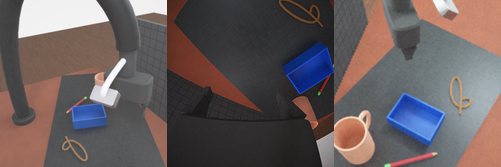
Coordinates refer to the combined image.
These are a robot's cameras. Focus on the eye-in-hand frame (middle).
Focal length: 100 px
What's the z-distance of the tray at (310, 68) from the camera, in cm? Tell me briefly.
=> Looking through the camera, the tray at (310, 68) is about 23.2 centimeters away.
Quick check: how far is the tray at (310, 68) from pixel (272, 99), in cm? Tell me briefly.
=> The vector from the tray at (310, 68) to pixel (272, 99) has a length of 15.9 centimeters.
Given pixel (281, 51) and the pencil at (324, 83), return the one closer to the camera. Tell me briefly.
=> Out of pixel (281, 51) and the pencil at (324, 83), closest to the camera is pixel (281, 51).
